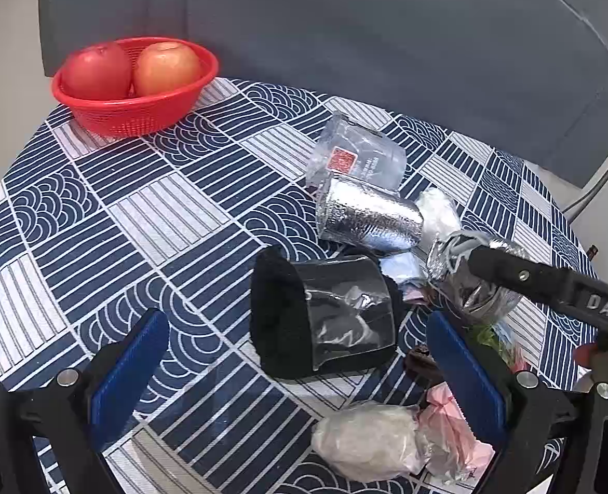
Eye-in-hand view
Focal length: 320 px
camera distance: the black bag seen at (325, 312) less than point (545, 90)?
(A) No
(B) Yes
B
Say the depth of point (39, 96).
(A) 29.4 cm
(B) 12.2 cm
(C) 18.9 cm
A
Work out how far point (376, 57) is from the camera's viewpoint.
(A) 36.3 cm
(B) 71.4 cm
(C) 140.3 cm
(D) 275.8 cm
A
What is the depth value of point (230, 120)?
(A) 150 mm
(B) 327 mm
B
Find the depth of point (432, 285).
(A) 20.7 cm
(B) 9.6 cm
A
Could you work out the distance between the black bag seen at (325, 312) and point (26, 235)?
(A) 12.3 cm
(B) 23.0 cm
B
